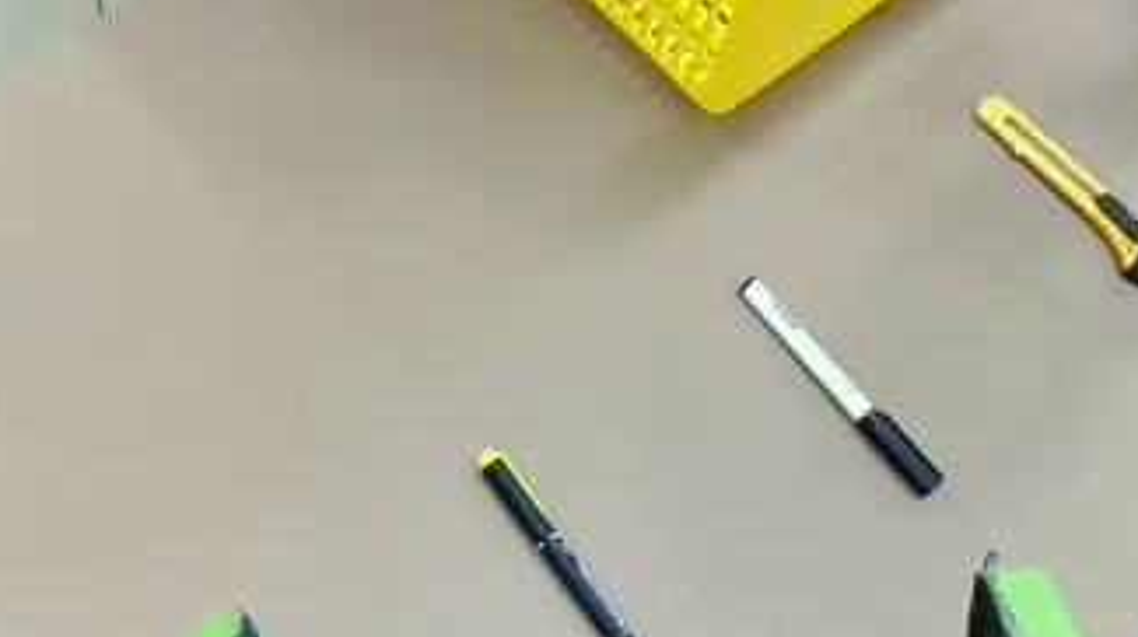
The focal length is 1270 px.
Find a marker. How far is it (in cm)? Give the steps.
Location: (877, 428)
Endpoints: (742, 286), (935, 489)
Size in pixels = sqrt((935 - 742)^2 + (489 - 286)^2) = 280 px
True size: about 13.7 cm
Depth = focal length * true size / size in pixels = 1270 * 13.7 / 280 = 62.1 cm
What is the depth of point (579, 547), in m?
0.54
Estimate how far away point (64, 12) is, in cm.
169.8
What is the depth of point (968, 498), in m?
0.59
